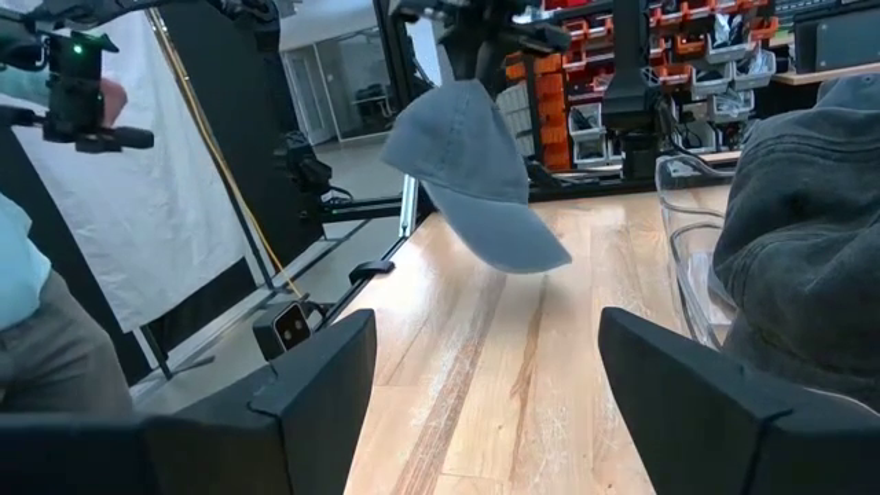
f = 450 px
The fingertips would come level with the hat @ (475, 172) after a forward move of 33 centimetres.
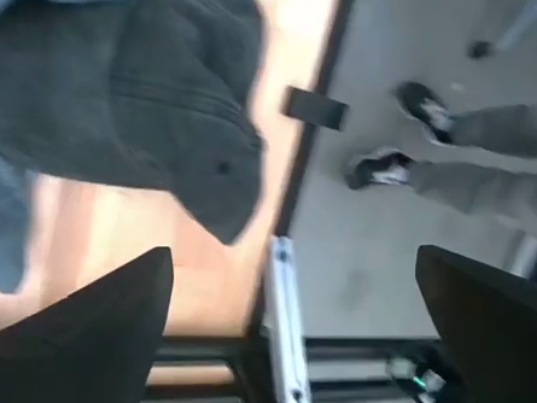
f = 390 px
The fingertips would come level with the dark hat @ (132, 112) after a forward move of 15 centimetres.
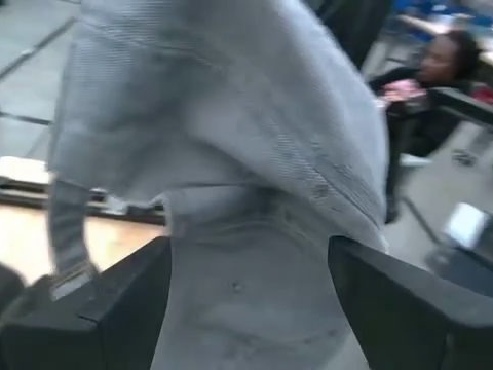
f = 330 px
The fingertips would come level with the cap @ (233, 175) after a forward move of 2 centimetres.
